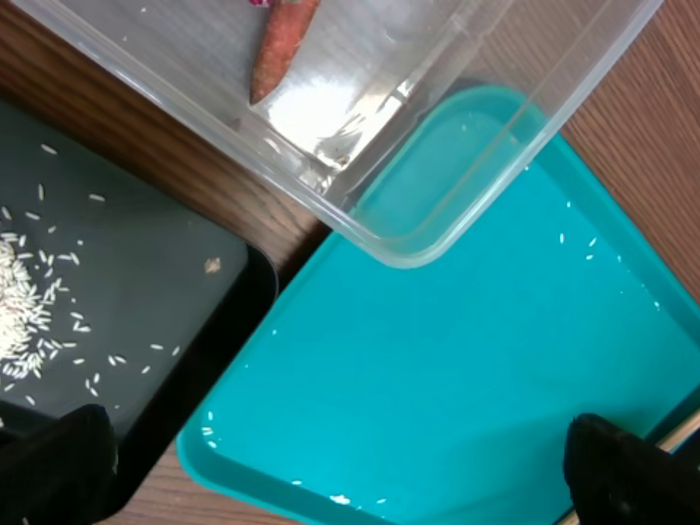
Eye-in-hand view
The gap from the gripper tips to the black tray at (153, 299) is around 189 millimeters.
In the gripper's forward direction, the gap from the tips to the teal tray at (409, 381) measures 190 millimeters.
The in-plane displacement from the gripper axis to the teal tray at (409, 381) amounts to 47 millimeters to the right and 146 millimeters down.
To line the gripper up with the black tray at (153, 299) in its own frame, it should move 101 millimeters to the left and 57 millimeters down.
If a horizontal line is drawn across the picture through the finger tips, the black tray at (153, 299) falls above it.
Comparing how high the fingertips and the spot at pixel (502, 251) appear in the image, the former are lower.
